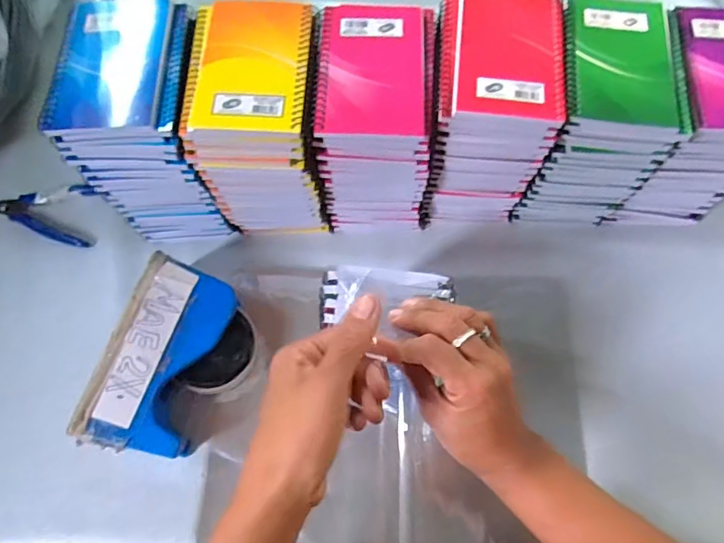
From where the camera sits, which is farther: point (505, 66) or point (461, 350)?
point (505, 66)

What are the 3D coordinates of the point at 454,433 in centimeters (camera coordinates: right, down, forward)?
(6.0, 10.4, 32.5)

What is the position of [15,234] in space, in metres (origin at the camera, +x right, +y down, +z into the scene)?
(-0.353, -0.037, 0.528)

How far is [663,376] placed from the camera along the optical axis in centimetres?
49.1

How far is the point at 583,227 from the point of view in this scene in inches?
21.11

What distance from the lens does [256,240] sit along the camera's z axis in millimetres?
523

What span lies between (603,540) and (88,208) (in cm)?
54.1

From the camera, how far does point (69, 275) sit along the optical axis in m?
0.519

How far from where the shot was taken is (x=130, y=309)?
1.396 feet

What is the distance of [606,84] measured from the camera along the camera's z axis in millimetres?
389

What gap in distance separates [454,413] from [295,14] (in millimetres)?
332

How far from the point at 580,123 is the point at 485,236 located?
171 mm

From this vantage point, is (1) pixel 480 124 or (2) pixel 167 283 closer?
(1) pixel 480 124

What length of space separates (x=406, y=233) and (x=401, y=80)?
0.171 m

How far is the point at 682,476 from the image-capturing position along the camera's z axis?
0.462 metres

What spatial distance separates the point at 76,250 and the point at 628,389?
565mm

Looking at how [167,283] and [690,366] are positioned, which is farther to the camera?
[690,366]

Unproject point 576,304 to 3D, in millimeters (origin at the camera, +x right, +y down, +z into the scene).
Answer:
(216, 33, 506)

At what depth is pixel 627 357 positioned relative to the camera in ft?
1.617

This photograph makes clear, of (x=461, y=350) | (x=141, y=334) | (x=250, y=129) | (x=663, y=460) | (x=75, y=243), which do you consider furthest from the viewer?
(x=75, y=243)

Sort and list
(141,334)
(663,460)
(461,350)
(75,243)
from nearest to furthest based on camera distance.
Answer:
(461,350), (141,334), (663,460), (75,243)

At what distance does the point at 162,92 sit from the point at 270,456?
28.9cm

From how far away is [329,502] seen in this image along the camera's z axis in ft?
1.569
